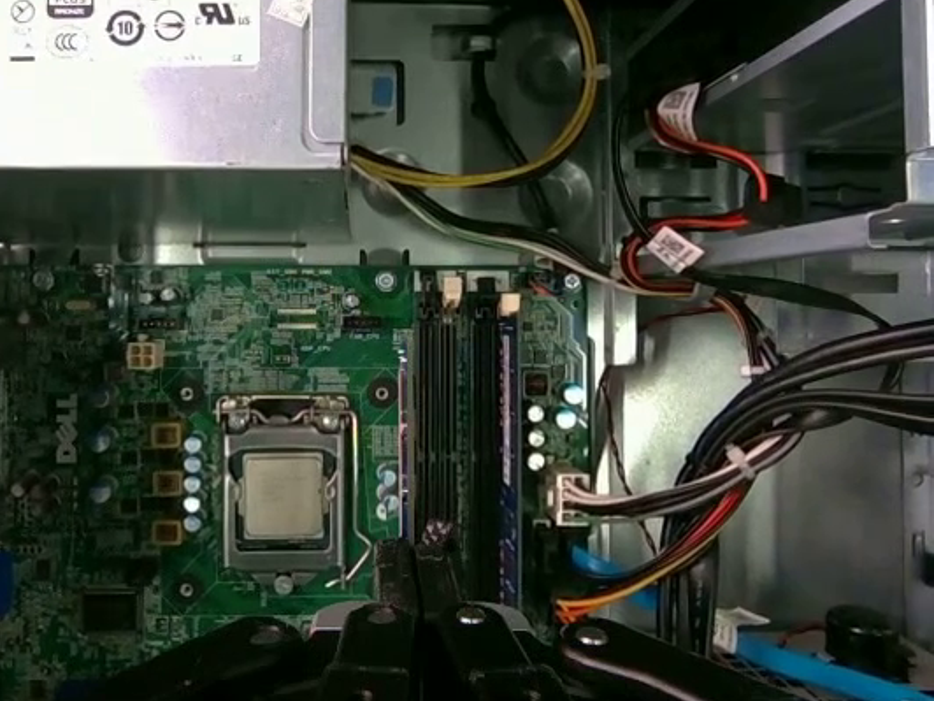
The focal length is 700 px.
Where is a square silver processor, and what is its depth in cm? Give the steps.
Location: (285, 506)
Endpoints: (284, 454), (284, 540)
Apparent size = 540 − 454 = 86 px
True size ≈ 3.3 cm
Distance = focal length × true size ÷ apparent size = 700 × 3.3 ÷ 86 = 26.9 cm
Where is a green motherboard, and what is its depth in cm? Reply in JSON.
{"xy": [206, 436], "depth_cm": 26.6}
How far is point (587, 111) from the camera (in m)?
0.23
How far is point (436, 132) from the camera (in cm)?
28.4
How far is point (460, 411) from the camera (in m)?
0.27
